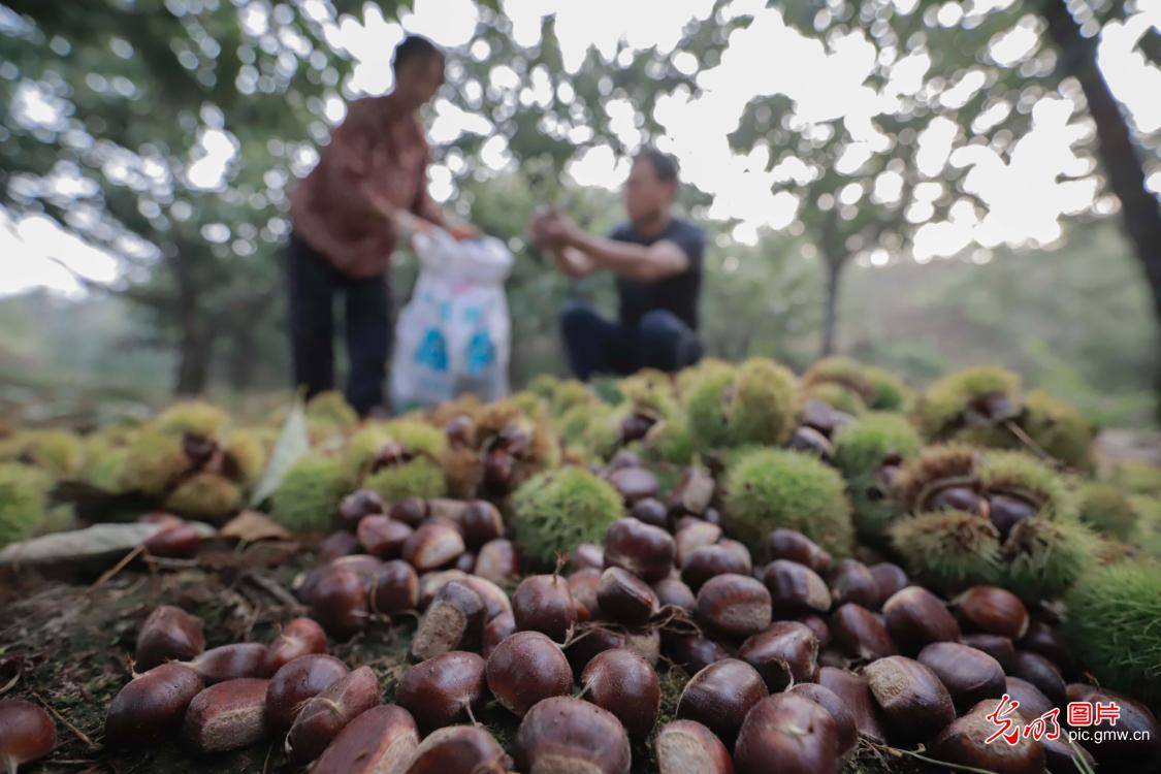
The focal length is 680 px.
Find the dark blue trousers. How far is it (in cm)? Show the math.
Location: (319, 327)
Opposite edges: (291, 234), (368, 411)
Size in the image = √((368 - 291)² + (411 - 234)²) = 193 px
Actual size ≈ 76.0 cm
Depth = focal length × actual size / size in the image = 680 × 76.0 / 193 = 267.8 cm
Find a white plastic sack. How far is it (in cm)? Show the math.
Location: (454, 324)
Opposite edges: (436, 402), (473, 240)
Size in the image = √((473 - 436)² + (402 - 240)²) = 166 px
Actual size ≈ 65.9 cm
Depth = focal length × actual size / size in the image = 680 × 65.9 / 166 = 270.0 cm
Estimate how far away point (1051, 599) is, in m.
1.192
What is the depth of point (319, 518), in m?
1.428
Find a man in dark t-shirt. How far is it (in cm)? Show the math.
Location: (639, 273)
Opposite edges: (624, 374), (641, 151)
Size in the image = √((641 - 624)² + (374 - 151)²) = 224 px
Actual size ≈ 94.9 cm
Depth = focal length × actual size / size in the image = 680 × 94.9 / 224 = 288.1 cm
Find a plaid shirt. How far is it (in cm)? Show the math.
Location: (355, 166)
Opposite edges: (332, 263), (395, 105)
Size in the image = √((395 - 332)² + (263 - 105)²) = 170 px
Actual size ≈ 63.1 cm
Depth = focal length × actual size / size in the image = 680 × 63.1 / 170 = 252.4 cm
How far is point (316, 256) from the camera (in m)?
2.575
